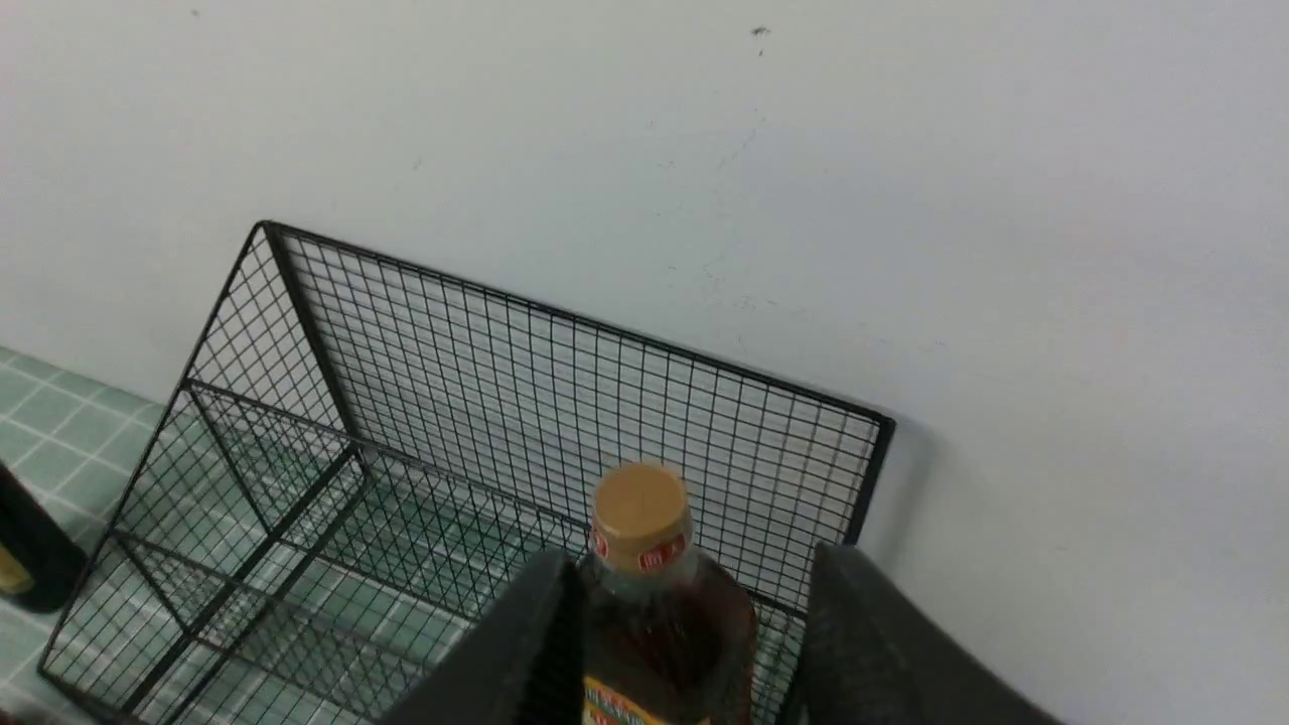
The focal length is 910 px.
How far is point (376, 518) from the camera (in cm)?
69.1
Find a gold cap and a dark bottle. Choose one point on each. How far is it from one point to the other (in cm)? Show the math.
Gold cap: at (641, 527), depth ≈ 29.5 cm
Dark bottle: at (669, 607), depth ≈ 32.3 cm
Gap across the image ≈ 3.4 cm
Depth gap = 32.3 − 29.5 = 2.8 cm
Total distance = √(gap across the image² + depth gap²) = √(3.4² + 2.8²) = 4.4 cm
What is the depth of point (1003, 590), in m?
0.508
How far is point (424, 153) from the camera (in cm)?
43.4
